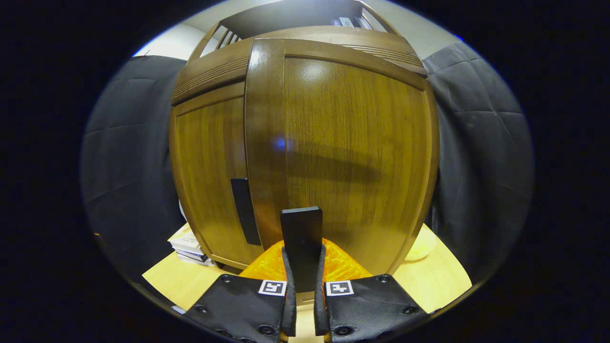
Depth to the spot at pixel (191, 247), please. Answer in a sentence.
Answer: The distance between the lens and the spot at pixel (191, 247) is 0.359 metres.
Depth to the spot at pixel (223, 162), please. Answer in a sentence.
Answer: The distance between the lens and the spot at pixel (223, 162) is 0.242 metres.
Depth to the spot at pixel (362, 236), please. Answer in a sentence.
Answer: The distance between the lens and the spot at pixel (362, 236) is 0.226 metres.
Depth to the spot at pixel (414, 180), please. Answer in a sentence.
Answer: The distance between the lens and the spot at pixel (414, 180) is 0.191 metres.
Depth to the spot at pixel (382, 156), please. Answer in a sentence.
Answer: The distance between the lens and the spot at pixel (382, 156) is 0.180 metres.
